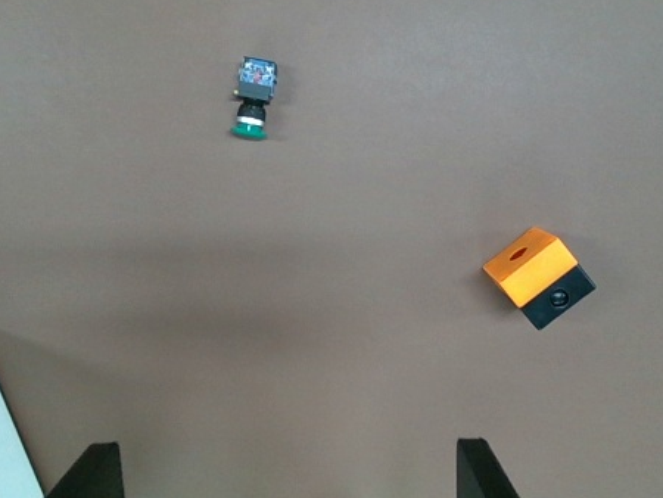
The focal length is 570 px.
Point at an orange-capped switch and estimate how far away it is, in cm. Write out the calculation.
Position in the image: (538, 273)
Edge pixels: (513, 243), (565, 309)
Span in pixels = √((565 - 513)² + (309 - 243)²) = 84 px
Physical span ≈ 8.7 cm
Distance = focal length × physical span / span in pixels = 570 × 8.7 / 84 = 59.0 cm
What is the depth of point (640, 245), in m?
0.624
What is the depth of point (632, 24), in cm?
58.2
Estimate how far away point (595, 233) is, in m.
0.623
